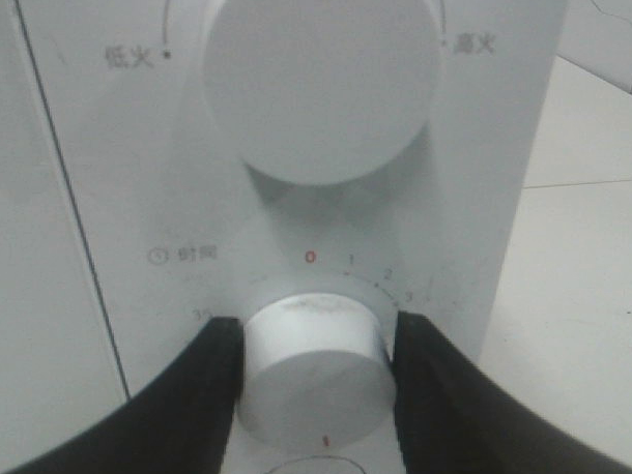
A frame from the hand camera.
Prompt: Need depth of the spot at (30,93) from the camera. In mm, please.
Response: 89 millimeters

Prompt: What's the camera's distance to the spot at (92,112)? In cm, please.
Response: 9 centimeters

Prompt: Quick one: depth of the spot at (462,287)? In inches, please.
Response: 5 inches

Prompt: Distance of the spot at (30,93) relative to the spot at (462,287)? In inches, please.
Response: 4 inches

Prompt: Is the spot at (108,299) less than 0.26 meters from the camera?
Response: yes

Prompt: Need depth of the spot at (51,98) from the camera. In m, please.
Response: 0.09 meters

